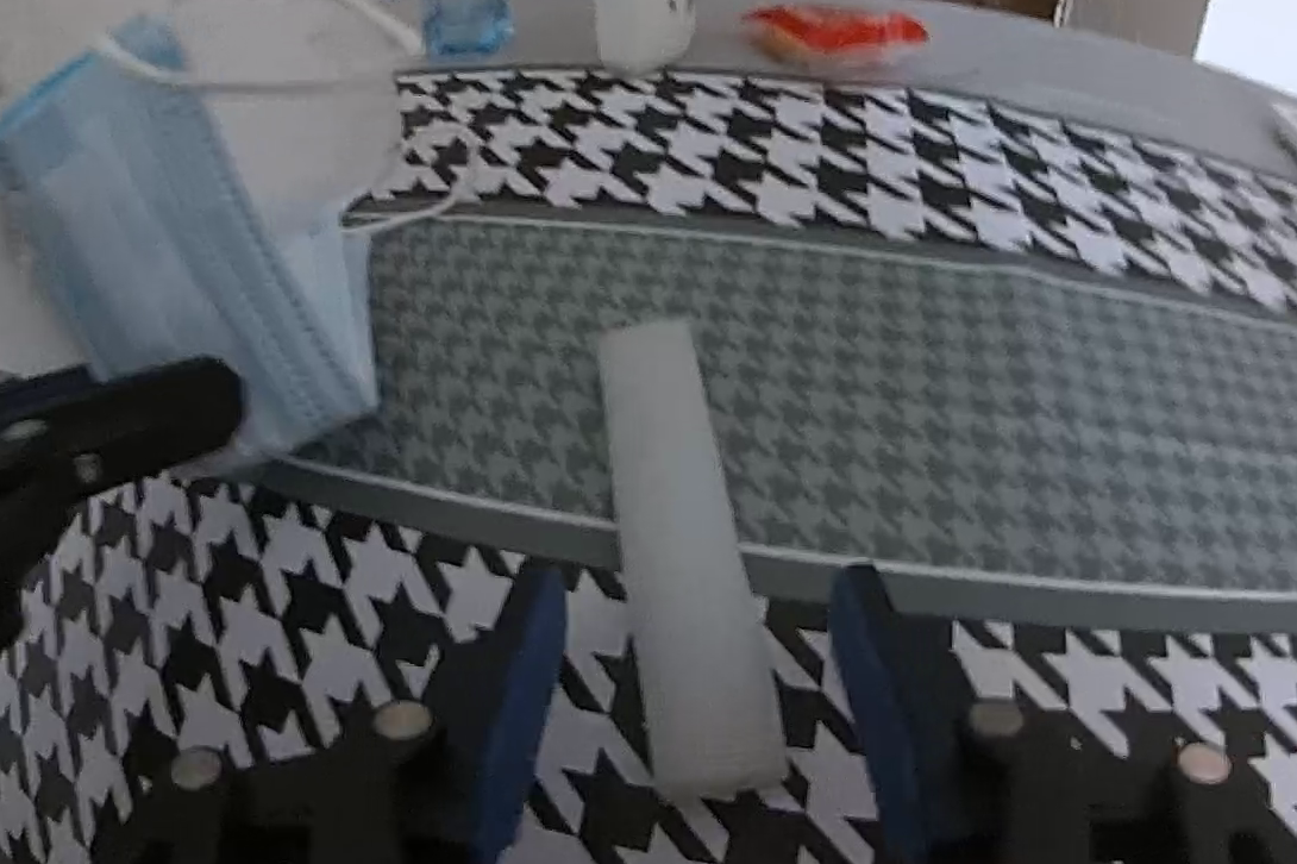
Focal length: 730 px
For a two-finger grasp, how wide is the white foam stick seen at column 710, row 708 (centimetres)? Round it. Answer in a sentence.
The white foam stick seen at column 710, row 708 has a width of 2 cm.
